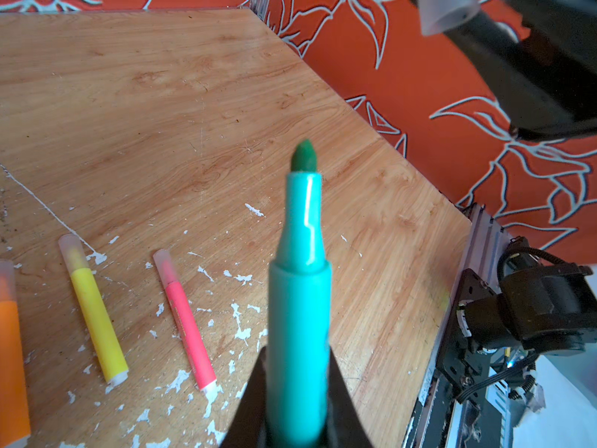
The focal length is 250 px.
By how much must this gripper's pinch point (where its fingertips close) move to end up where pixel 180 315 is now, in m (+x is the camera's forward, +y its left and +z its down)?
(0.143, 0.109, 0.034)

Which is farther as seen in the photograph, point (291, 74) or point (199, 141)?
point (291, 74)

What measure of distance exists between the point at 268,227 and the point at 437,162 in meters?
0.484

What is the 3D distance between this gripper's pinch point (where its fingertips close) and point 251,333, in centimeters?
18.9

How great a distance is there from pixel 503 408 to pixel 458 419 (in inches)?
3.49

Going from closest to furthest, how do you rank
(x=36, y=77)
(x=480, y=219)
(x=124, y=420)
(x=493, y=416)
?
(x=124, y=420), (x=36, y=77), (x=493, y=416), (x=480, y=219)

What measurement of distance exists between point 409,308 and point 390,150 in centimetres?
32.4

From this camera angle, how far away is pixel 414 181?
1.753 ft

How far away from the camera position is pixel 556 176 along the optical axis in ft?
1.650

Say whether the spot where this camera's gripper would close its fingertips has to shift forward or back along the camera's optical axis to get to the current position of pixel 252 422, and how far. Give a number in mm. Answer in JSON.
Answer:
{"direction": "back", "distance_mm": 31}

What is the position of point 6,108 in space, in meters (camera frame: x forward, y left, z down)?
(0.269, 0.330, -0.122)

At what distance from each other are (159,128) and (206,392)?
30.8cm

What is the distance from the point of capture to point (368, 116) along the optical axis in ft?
2.131

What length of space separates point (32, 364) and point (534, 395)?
0.594 m

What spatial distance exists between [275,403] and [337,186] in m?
0.392

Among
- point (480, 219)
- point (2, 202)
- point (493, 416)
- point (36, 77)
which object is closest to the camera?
point (2, 202)

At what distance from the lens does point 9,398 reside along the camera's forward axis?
0.569 feet

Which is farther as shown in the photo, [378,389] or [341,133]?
[341,133]

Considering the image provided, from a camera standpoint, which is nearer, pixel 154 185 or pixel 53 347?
pixel 53 347

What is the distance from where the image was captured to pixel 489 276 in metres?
0.485

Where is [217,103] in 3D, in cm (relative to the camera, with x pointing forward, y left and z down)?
(40.8, 13.5, -18.8)

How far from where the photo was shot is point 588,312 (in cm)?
26.8

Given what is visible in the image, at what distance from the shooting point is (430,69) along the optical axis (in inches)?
20.86

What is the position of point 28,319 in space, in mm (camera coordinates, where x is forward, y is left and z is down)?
(203, 223, 73)

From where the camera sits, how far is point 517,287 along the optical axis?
1.021 feet

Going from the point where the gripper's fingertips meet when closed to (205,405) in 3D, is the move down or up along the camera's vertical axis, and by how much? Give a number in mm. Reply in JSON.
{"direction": "down", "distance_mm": 103}

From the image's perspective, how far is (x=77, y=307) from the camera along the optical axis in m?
0.219
